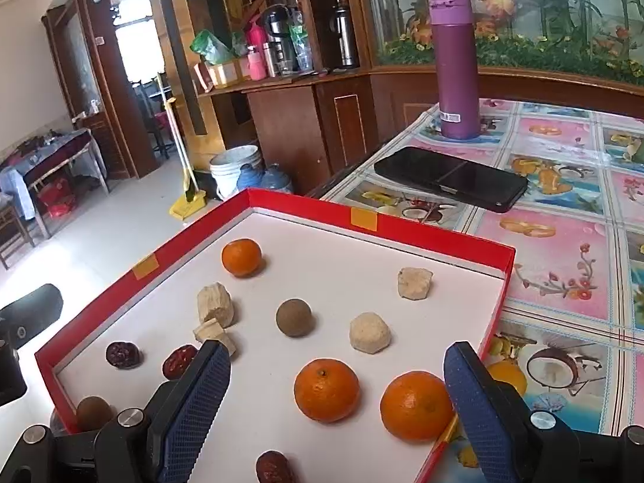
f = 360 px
Operator: What 3D move in camera directions (left/right, up/down, forward/back) takes the orange @ column 327, row 392 to the position of the purple bottle @ column 451, row 13?
Robot: Right by 16.2 cm, up by 38.5 cm and forward by 22.9 cm
Operator: If the fingers spread to 7 cm, is the orange @ column 327, row 392 too wide for them?
Robot: No
